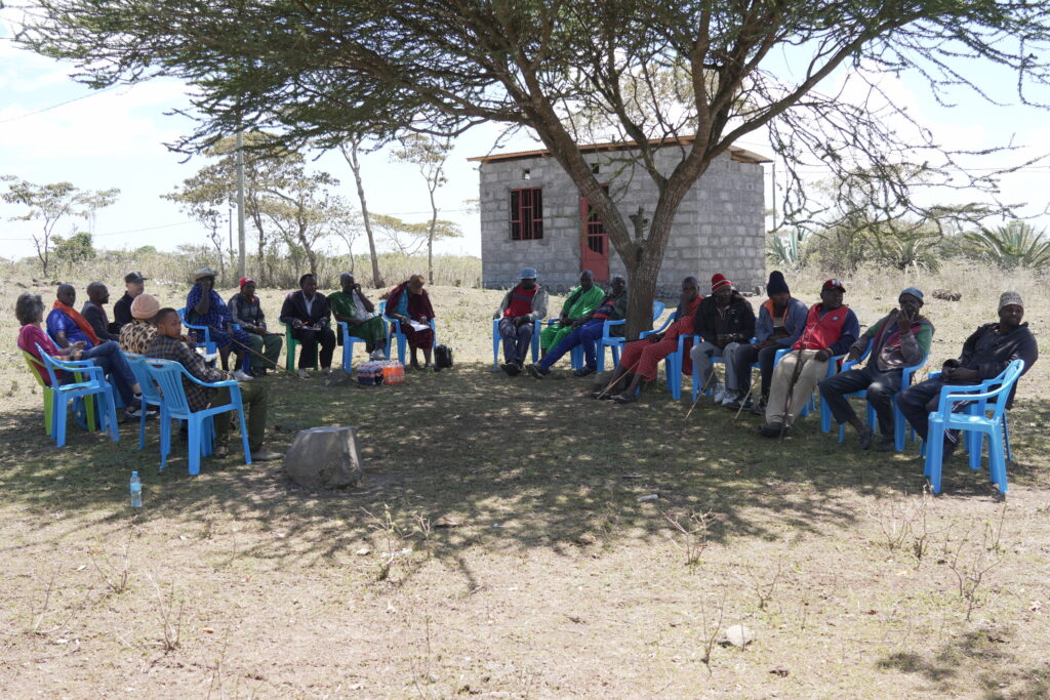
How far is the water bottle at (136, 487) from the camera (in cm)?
640.0
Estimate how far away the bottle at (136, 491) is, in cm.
640.0
